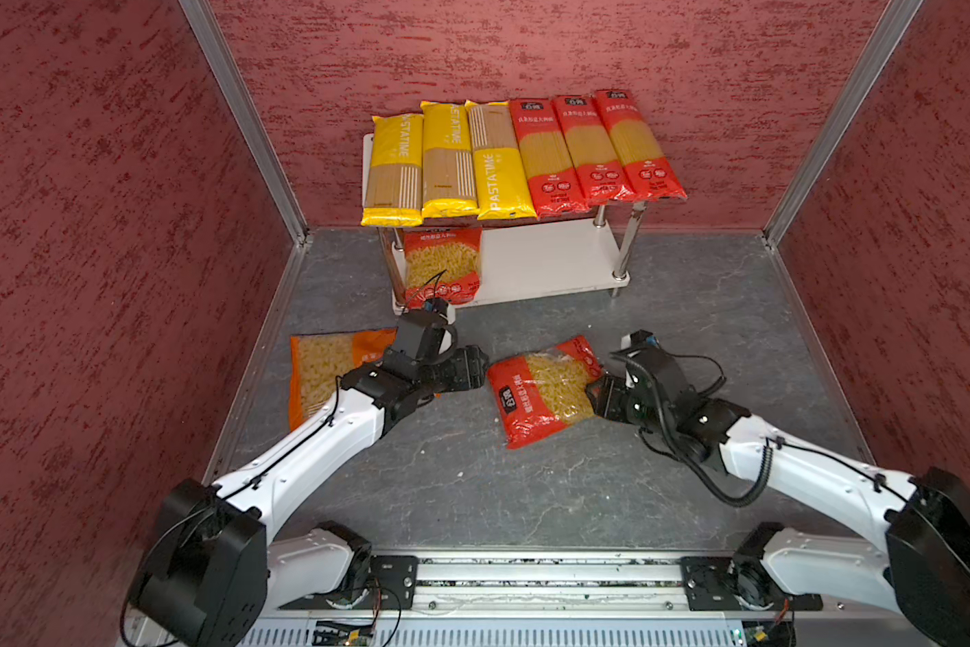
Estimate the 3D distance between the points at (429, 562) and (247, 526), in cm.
45.6
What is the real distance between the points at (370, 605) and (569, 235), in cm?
80.4
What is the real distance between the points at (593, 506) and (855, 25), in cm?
95.7
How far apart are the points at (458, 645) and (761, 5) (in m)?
1.13
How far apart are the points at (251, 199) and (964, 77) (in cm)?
128.4
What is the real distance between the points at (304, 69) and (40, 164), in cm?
47.0
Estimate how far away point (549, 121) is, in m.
0.89
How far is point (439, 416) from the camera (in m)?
0.93
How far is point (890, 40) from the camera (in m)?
0.88
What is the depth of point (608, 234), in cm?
114.9
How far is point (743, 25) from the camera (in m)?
0.88
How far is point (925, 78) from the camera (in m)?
0.82
